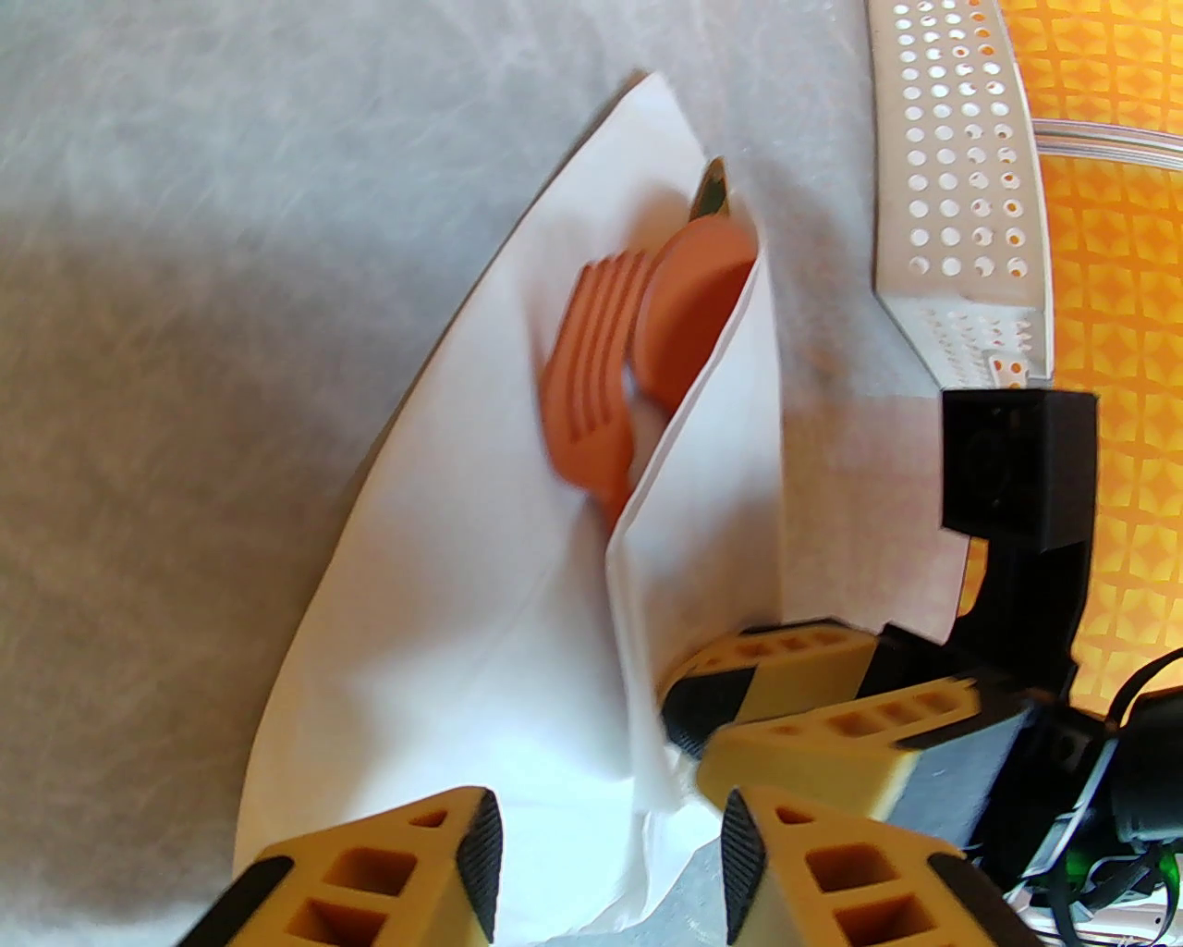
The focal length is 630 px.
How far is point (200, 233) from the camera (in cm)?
6.6
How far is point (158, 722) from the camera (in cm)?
6.9
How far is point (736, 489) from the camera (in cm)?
14.8
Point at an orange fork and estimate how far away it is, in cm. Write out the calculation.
Location: (580, 392)
Edges: (580, 486), (601, 261)
Span in the image = sqrt((601 - 580)**2 + (486 - 261)**2) = 226 px
True span ~ 4.6 cm
Depth = focal length * true span / span in the image = 630 * 4.6 / 226 = 12.8 cm
